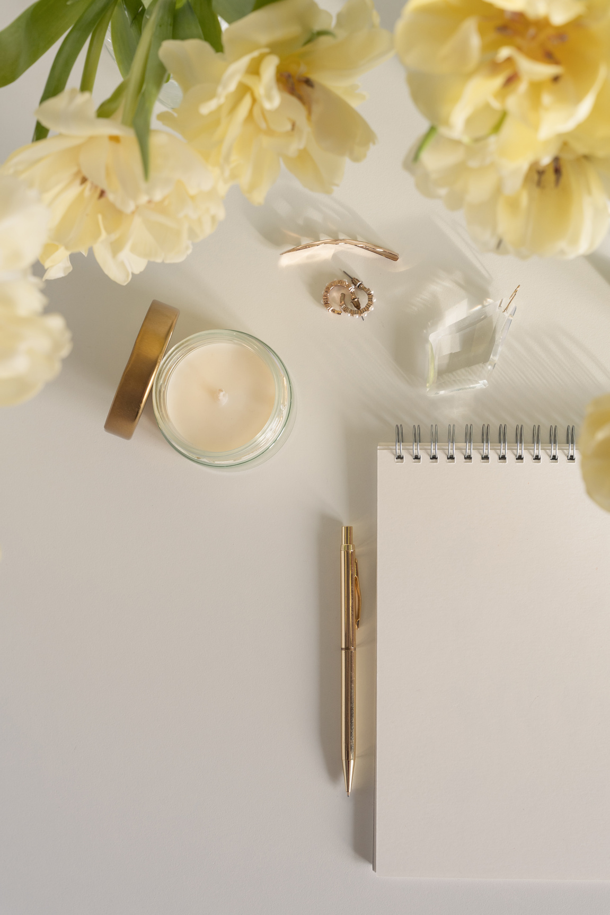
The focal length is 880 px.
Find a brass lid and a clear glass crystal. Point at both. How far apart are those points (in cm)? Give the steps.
Brass lid: pixel (141, 369), depth ≈ 42.2 cm
Clear glass crystal: pixel (467, 345), depth ≈ 43.2 cm
Gap in the image plane ≈ 16.0 cm
Depth gap = 43.2 - 42.2 = 1.0 cm
Straight-line distance = sqrt(gap in the image plane^2 + depth gap^2) = sqrt(16.0^2 + 1.0^2) = 16.0 cm
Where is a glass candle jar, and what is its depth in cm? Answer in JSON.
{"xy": [224, 398], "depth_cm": 43.5}
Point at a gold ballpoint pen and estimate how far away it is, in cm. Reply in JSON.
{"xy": [348, 651], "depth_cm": 43.9}
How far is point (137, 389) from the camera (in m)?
0.424
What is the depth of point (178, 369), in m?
0.436
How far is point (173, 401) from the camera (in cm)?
43.6
